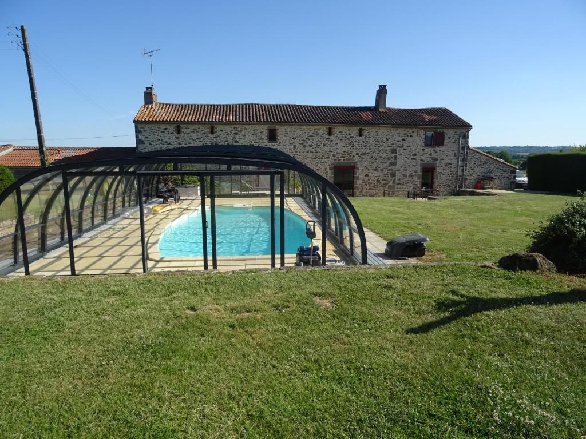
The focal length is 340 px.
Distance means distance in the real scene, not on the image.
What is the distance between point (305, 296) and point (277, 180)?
42.6 ft

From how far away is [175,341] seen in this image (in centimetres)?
365

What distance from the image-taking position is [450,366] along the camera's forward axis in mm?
3211

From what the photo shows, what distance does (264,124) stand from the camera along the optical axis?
66.7 feet

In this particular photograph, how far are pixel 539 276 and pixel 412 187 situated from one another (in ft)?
57.8

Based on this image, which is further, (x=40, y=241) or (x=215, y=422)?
(x=40, y=241)

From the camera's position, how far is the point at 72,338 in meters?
3.71

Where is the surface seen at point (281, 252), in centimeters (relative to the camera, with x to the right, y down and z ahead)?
(-22, 65, 664)

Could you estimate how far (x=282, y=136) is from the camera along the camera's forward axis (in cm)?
2067

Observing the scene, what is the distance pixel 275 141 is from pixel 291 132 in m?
1.09

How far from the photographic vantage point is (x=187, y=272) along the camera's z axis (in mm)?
5918

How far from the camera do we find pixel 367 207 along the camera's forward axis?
1555 cm

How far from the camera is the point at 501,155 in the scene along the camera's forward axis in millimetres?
65312

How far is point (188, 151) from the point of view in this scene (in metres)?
10.2

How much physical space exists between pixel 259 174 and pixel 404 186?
17.6 meters

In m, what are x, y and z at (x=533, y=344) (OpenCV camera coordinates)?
(2.49, 1.30, 3.55)

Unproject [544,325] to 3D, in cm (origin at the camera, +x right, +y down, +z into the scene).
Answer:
(287, 121, 391)

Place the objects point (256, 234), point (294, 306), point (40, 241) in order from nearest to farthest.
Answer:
1. point (294, 306)
2. point (40, 241)
3. point (256, 234)

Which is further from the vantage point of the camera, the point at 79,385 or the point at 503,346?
the point at 503,346

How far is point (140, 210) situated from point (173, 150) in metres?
5.03

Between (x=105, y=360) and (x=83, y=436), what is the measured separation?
93 centimetres

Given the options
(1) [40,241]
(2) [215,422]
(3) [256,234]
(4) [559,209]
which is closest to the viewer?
(2) [215,422]

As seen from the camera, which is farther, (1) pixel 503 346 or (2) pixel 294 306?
(2) pixel 294 306
